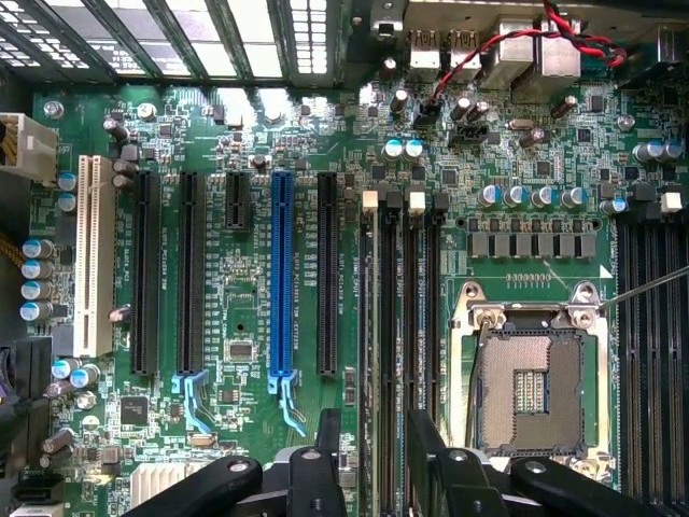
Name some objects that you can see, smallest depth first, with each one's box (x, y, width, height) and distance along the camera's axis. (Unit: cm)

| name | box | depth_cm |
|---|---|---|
| cylindrical capacitor | [22, 260, 32, 20] | 18.2 |
| cylindrical capacitor | [20, 280, 33, 21] | 18.2 |
| cylindrical capacitor | [51, 358, 31, 22] | 18.2 |
| cylindrical capacitor | [22, 239, 33, 19] | 18.3 |
| cylindrical capacitor | [70, 364, 30, 25] | 18.3 |
| cylindrical capacitor | [41, 428, 33, 27] | 18.4 |
| black expansion slot | [129, 171, 31, 205] | 18.7 |
| cylindrical capacitor | [103, 117, 26, 24] | 18.9 |
| cylindrical capacitor | [390, 89, 19, 24] | 18.9 |
| black expansion slot | [177, 172, 29, 203] | 18.9 |
| cylindrical capacitor | [450, 97, 22, 25] | 19.0 |
| cylindrical capacitor | [466, 101, 24, 22] | 19.1 |
| cylindrical capacitor | [519, 127, 26, 22] | 19.2 |
| cylindrical capacitor | [550, 95, 27, 25] | 19.2 |
| cylindrical capacitor | [382, 139, 21, 23] | 19.2 |
| black expansion slot | [317, 172, 22, 205] | 19.4 |
| cylindrical capacitor | [478, 185, 23, 22] | 19.4 |
| cylindrical capacitor | [504, 185, 22, 23] | 19.5 |
| cylindrical capacitor | [562, 187, 25, 21] | 19.6 |
| cylindrical capacitor | [633, 141, 30, 22] | 20.0 |

